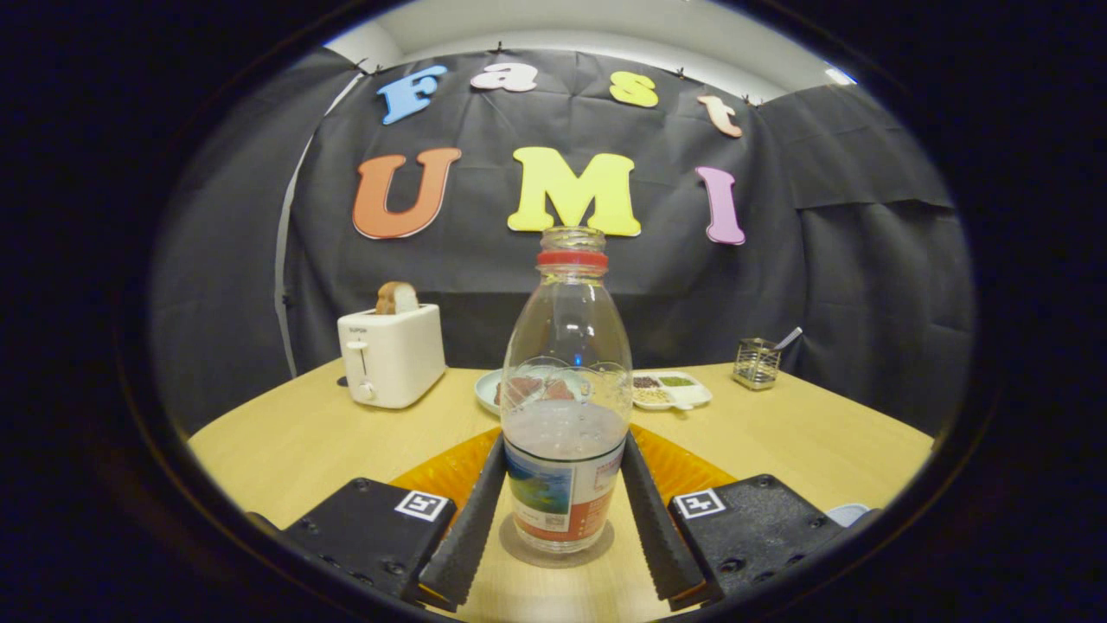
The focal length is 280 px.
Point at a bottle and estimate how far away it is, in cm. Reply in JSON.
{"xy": [566, 383], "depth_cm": 10.3}
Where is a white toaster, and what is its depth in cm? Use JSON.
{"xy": [390, 343], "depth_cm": 33.7}
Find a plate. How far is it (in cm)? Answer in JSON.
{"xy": [486, 383], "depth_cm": 45.4}
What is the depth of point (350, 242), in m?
0.557
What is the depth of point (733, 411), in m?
0.395
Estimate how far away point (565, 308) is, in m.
0.108
